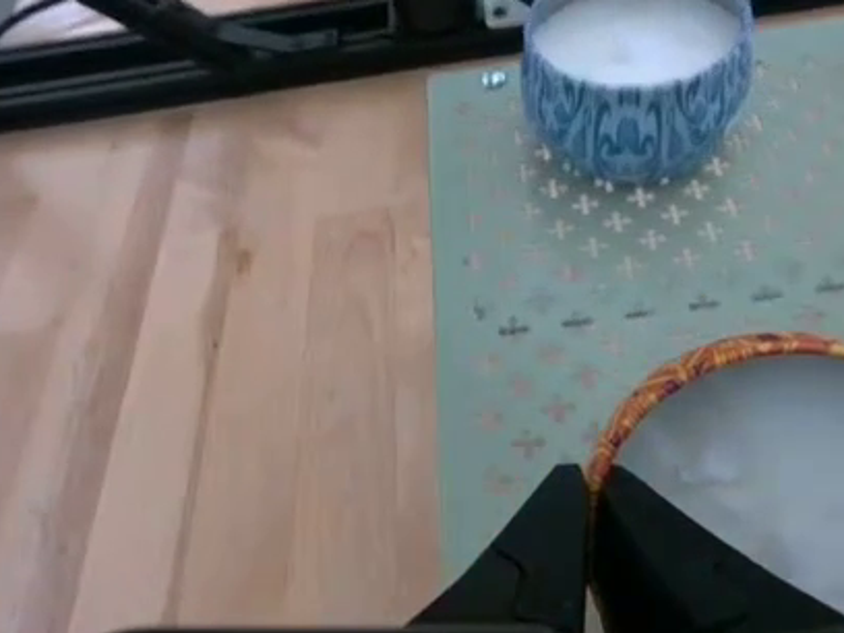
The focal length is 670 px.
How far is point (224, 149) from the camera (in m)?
0.437
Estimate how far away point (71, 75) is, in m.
0.470
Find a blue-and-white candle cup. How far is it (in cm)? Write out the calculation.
Pixel: (636, 65)
Edges: (522, 92), (747, 92)
Size in the image = 747 − 522 = 225 px
True size ≈ 5.9 cm
Depth = focal length × true size / size in the image = 670 × 5.9 / 225 = 17.6 cm
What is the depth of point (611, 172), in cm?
18.1
